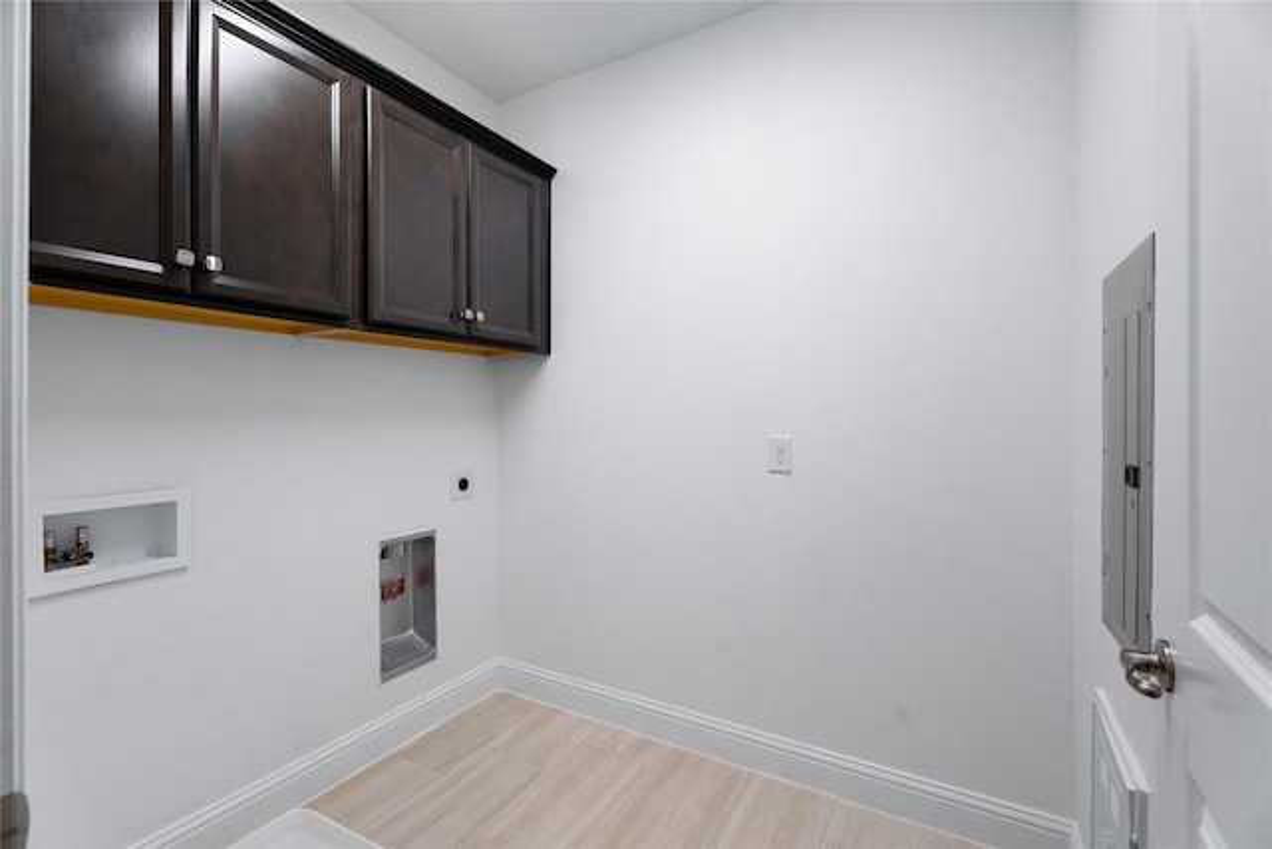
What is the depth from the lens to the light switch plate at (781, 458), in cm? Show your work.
Edges: (780, 435), (780, 475)
Actual span across the view ≈ 13.4 cm
Span in pixels = 475 − 435 = 40 px
Focal length ≈ 580 px
Distance = focal length × actual span / span in pixels = 580 × 13.4 / 40 = 194.3 cm
